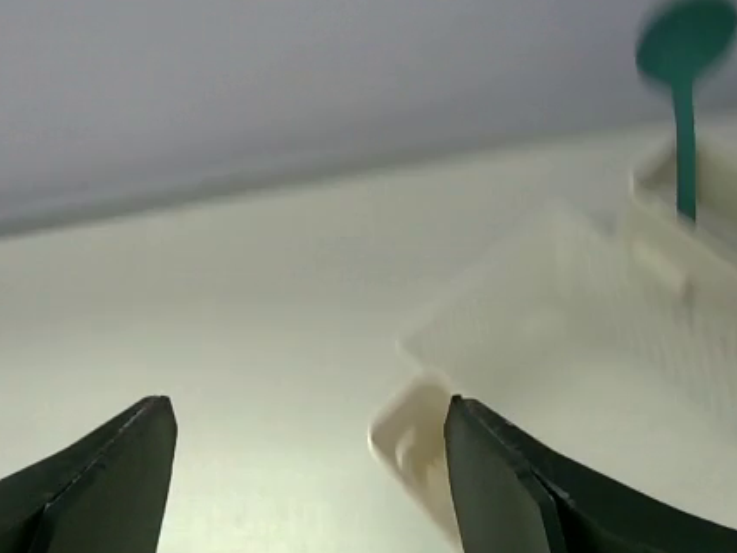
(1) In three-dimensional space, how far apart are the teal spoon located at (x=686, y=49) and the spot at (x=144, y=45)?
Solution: 353 millimeters
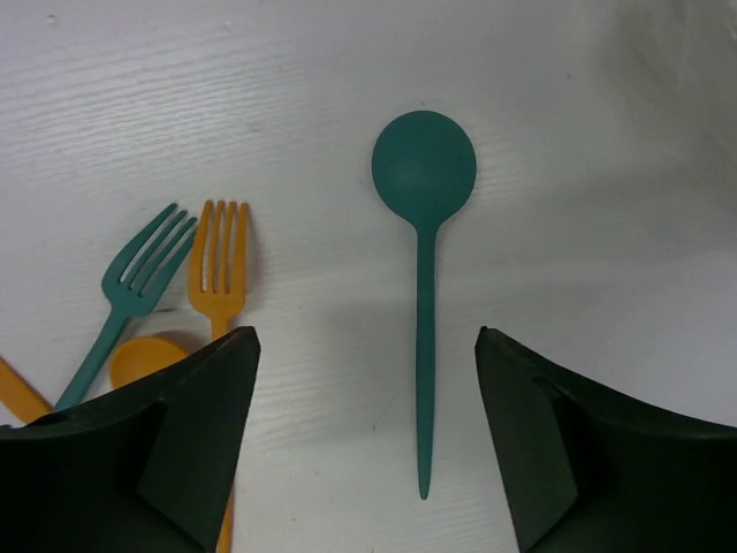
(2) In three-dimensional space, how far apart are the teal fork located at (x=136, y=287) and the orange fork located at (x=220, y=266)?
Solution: 35 millimeters
